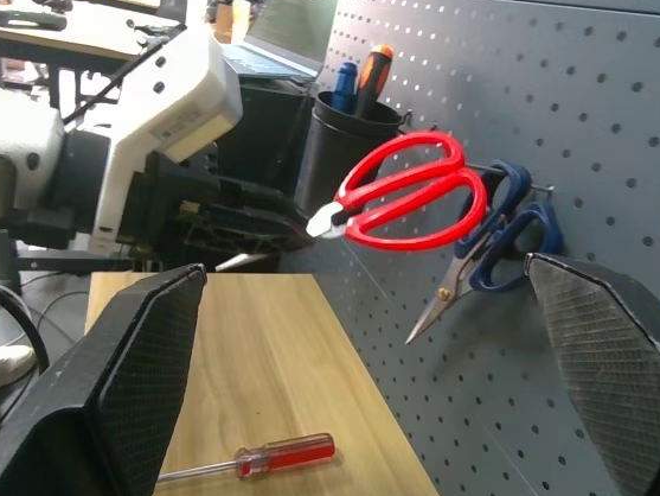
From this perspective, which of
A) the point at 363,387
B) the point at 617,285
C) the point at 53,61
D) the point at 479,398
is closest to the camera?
the point at 617,285

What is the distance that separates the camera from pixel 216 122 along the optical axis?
0.625ft

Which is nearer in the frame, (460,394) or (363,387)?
(460,394)

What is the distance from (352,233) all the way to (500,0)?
21.8 cm

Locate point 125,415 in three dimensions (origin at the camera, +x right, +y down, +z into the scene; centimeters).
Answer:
(-3.0, 2.4, 6.7)

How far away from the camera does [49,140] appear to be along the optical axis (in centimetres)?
19.9

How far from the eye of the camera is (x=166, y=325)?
0.270 ft

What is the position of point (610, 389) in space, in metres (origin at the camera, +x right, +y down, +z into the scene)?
(0.046, 0.023, 0.077)

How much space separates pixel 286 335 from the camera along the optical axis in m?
0.53

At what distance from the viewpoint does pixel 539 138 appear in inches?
11.62

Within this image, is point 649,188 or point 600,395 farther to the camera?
point 649,188

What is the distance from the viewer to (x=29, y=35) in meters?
1.05

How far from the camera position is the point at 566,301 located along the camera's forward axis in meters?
0.09

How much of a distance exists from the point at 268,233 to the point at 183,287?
0.17 metres

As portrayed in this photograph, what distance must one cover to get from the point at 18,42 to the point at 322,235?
1.17 meters

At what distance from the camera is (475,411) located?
344mm

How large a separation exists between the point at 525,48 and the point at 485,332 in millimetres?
199

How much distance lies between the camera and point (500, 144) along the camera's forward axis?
1.071 ft

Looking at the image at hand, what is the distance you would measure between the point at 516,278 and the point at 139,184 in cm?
22.4

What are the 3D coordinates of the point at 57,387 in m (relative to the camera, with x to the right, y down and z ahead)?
(-0.037, 0.019, 0.062)

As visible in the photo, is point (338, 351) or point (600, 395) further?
point (338, 351)

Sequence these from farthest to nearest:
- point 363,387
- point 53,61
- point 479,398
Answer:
point 53,61, point 363,387, point 479,398
